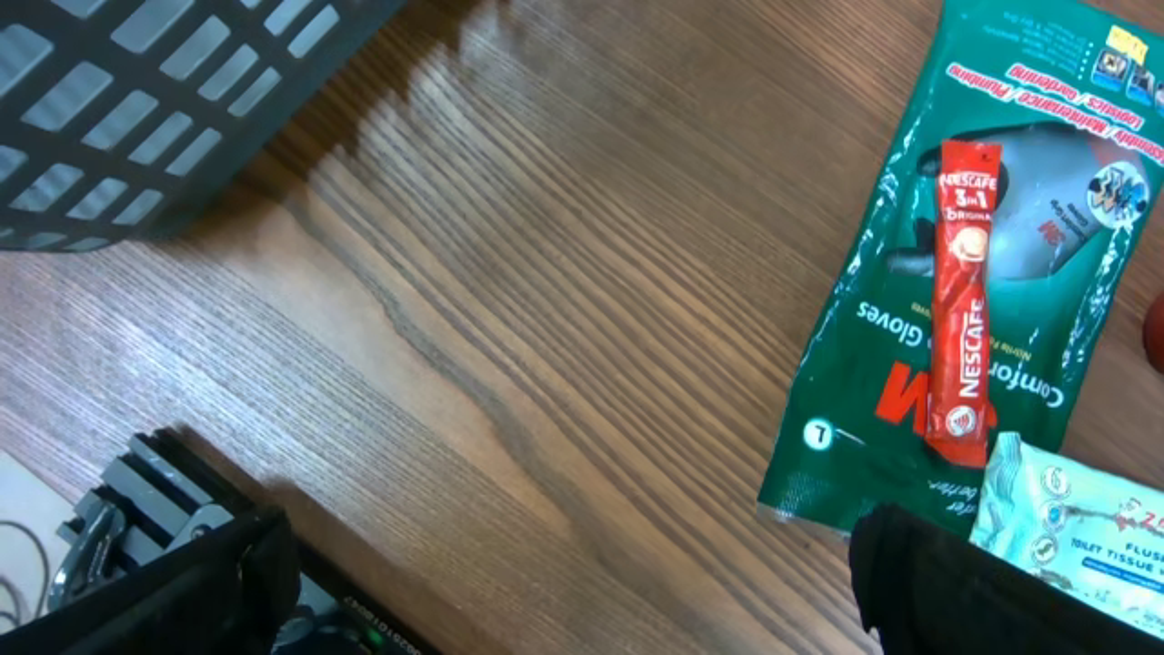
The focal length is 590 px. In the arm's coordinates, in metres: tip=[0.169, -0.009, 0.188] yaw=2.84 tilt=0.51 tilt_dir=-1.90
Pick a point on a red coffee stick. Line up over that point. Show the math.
Red coffee stick: at (968, 181)
Spot straight below the gripper: (575, 417)
Offset right in the image: about 0.188 m
Offset up in the image: about 0.116 m
Image right, in the arm's axes = (cos(yaw), sin(yaw)) = (cos(2.84), sin(2.84)) = (-0.955, 0.297)
Image up, in the arm's axes = (-sin(yaw), cos(yaw)) = (-0.297, -0.955)
Move = offset right * image right + offset up * image up = 0.188 * (-0.955, 0.297) + 0.116 * (-0.297, -0.955) = (-0.214, -0.055) m
Target = tip + move = (0.169, -0.009) + (-0.214, -0.055) = (-0.045, -0.064) m
Length of the move = sqrt((-0.214)^2 + (-0.055)^2) = 0.221 m
Already lined up (within 0.02 m)? 0.221 >= 0.02, so no
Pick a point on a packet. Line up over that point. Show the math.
Packet: at (1037, 82)
Spot straight below the gripper: (575, 417)
Offset right in the image: about 0.226 m
Offset up in the image: about 0.167 m
Image right, in the arm's axes = (cos(yaw), sin(yaw)) = (cos(2.84), sin(2.84)) = (-0.955, 0.297)
Image up, in the arm's axes = (-sin(yaw), cos(yaw)) = (-0.297, -0.955)
Move = offset right * image right + offset up * image up = 0.226 * (-0.955, 0.297) + 0.167 * (-0.297, -0.955) = (-0.265, -0.092) m
Target = tip + move = (0.169, -0.009) + (-0.265, -0.092) = (-0.096, -0.101) m
Length of the move = sqrt((-0.265)^2 + (-0.092)^2) = 0.281 m
Already lined up (within 0.02 m)? 0.281 >= 0.02, so no
